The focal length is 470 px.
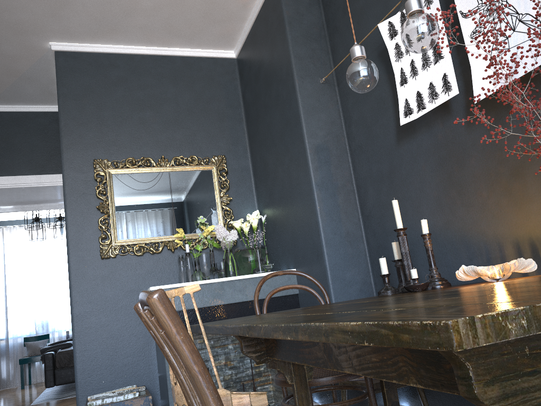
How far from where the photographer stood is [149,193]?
367 cm

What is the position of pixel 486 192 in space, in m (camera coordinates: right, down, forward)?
(0.93, -0.08, 2.01)

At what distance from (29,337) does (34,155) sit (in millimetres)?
4829

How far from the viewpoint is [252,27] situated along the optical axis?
12.4 ft

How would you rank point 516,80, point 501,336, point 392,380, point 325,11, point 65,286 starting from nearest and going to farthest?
point 501,336 < point 392,380 < point 516,80 < point 325,11 < point 65,286

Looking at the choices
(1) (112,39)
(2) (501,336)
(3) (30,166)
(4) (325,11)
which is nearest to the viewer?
(2) (501,336)

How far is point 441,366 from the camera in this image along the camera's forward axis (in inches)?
33.6

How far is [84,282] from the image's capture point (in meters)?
3.39

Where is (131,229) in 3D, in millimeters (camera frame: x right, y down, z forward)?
(-1055, 142, 3563)

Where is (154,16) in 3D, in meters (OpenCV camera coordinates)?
(-0.88, -1.47, 3.55)

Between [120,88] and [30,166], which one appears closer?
[120,88]

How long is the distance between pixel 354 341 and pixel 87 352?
10.2 feet

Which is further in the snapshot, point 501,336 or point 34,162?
point 34,162

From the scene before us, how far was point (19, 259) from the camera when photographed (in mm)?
8361

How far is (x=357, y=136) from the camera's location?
295cm

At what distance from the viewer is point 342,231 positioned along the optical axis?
2.92 meters

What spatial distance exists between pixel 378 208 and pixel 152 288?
148 centimetres

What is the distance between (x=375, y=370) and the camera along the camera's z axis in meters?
1.07

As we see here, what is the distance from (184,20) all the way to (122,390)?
2.74m

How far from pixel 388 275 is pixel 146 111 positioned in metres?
2.59

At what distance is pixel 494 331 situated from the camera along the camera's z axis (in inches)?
18.8

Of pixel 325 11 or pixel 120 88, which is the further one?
pixel 120 88

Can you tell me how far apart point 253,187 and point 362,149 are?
1299mm
